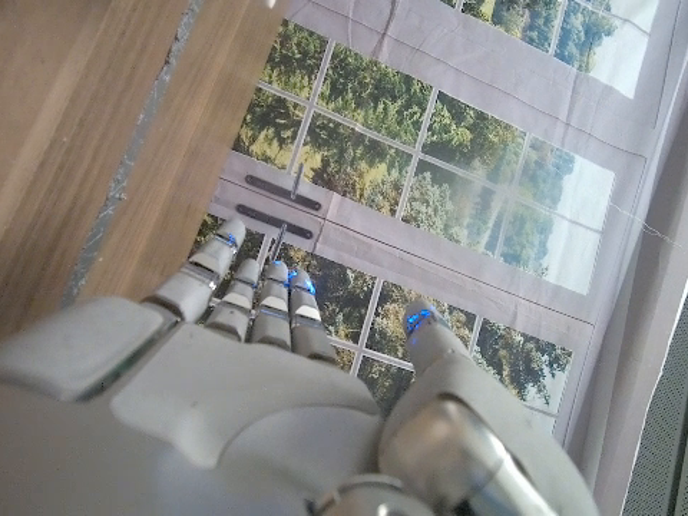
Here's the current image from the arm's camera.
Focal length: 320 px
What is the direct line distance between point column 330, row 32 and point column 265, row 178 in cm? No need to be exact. around 26 cm
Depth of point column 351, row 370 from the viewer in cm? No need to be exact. around 52 cm
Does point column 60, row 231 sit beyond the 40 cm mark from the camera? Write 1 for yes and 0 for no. 0
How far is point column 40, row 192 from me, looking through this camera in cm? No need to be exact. around 15 cm
